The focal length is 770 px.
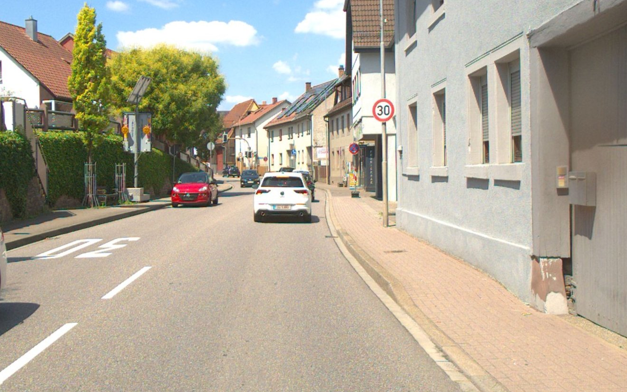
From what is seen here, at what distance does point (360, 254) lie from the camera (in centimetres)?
1364

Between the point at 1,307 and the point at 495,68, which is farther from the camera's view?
the point at 495,68

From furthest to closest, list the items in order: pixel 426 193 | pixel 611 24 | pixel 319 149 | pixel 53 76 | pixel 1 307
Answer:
1. pixel 319 149
2. pixel 53 76
3. pixel 426 193
4. pixel 1 307
5. pixel 611 24

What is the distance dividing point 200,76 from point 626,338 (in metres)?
41.8

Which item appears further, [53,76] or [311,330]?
[53,76]

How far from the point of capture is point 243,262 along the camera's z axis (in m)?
13.0

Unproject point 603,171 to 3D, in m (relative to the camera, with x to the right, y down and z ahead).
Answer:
(2.90, -0.24, 7.89)

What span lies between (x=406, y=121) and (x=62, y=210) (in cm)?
1503

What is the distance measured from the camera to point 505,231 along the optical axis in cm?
1006

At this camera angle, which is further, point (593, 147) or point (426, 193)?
point (426, 193)

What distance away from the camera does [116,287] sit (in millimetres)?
10192

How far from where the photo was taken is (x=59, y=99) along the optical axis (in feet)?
153

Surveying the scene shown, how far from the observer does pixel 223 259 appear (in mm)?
13516

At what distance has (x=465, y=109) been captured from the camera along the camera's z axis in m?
12.0

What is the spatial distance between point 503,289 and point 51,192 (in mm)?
21628

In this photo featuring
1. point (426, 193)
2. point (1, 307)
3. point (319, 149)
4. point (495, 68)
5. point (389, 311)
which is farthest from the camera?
point (319, 149)

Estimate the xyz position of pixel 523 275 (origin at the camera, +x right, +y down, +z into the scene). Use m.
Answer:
(2.46, 0.89, 9.23)

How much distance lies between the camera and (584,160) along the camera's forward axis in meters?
8.41

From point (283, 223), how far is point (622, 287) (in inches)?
596

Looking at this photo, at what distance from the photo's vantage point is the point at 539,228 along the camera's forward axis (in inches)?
346

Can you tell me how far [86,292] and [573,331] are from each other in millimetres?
5936

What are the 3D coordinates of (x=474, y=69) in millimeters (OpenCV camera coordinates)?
(2364, -1781, 11450)

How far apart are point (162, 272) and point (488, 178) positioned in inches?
196
